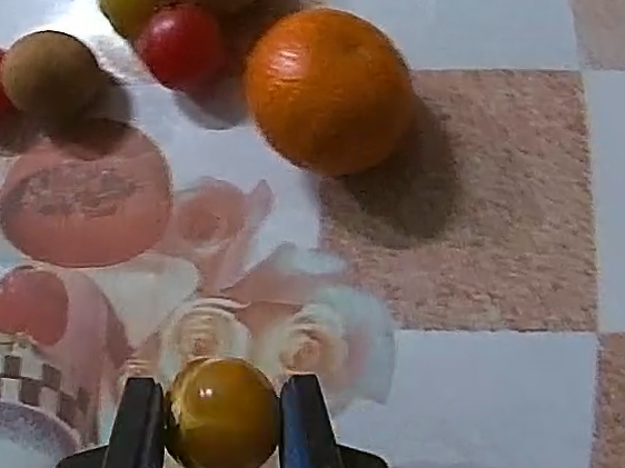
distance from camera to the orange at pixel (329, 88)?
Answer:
About 0.136 m
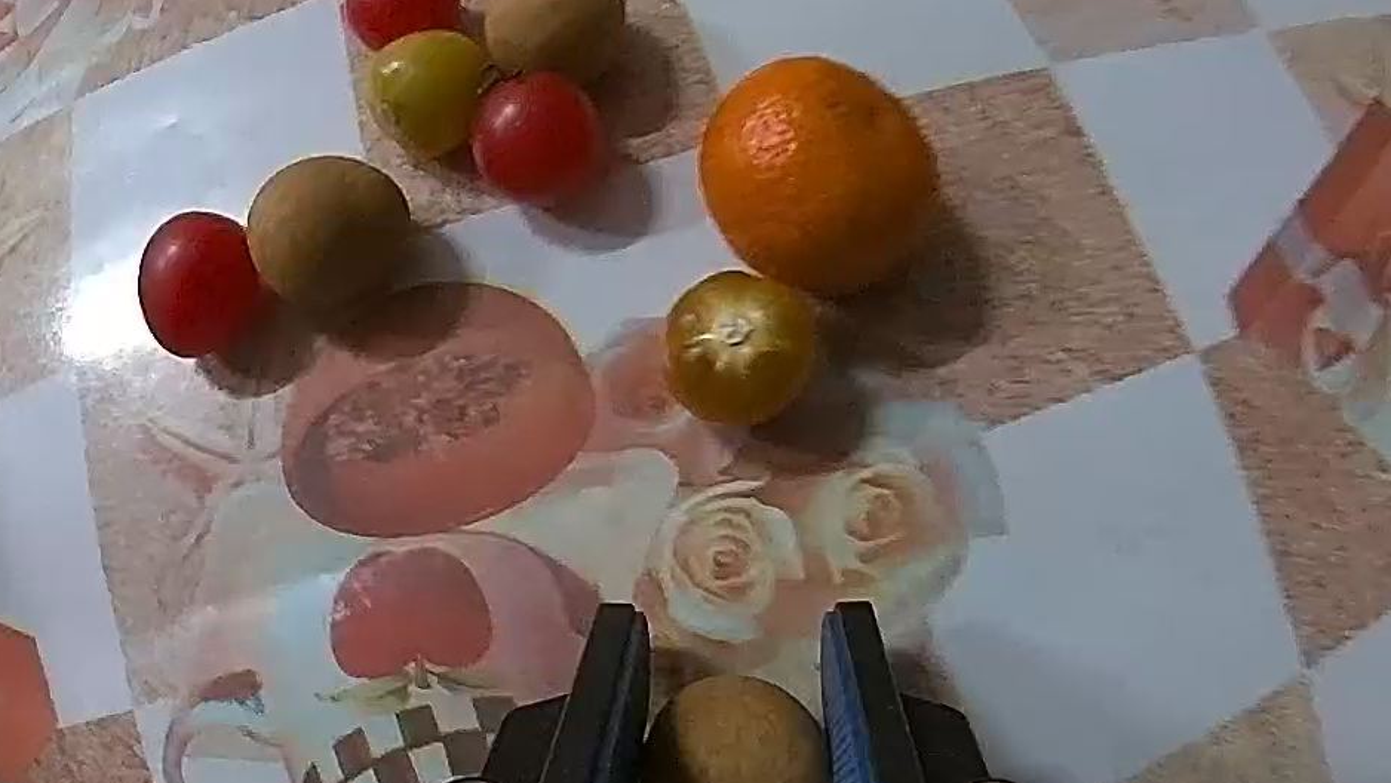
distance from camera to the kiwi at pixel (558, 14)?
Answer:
About 0.142 m
